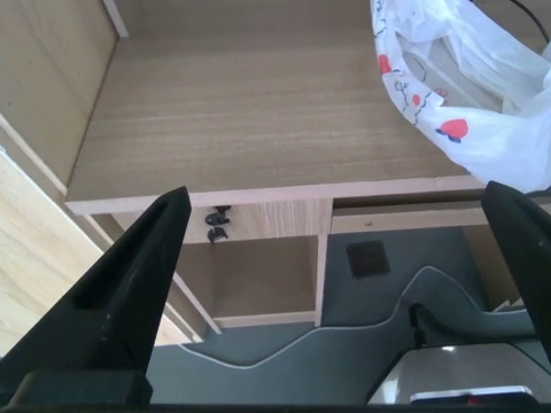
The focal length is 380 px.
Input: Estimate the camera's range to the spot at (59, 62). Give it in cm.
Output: 47.8cm
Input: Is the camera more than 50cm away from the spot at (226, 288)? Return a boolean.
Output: True
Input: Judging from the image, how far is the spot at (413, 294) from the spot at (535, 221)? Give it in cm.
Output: 105.9cm
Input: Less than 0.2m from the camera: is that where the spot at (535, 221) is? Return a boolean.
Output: True
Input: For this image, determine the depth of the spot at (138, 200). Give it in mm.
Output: 459mm
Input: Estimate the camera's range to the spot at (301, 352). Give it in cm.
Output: 101.6cm
